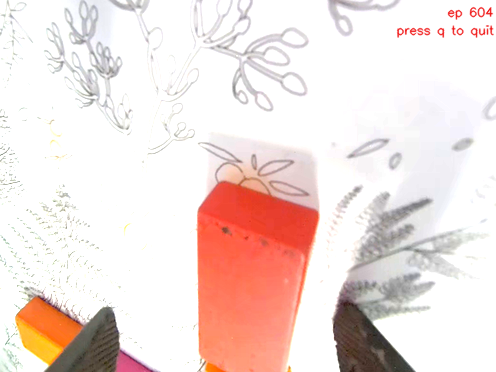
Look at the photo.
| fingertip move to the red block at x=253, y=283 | 1 centimetre right, 2 centimetres up and 0 centimetres back |
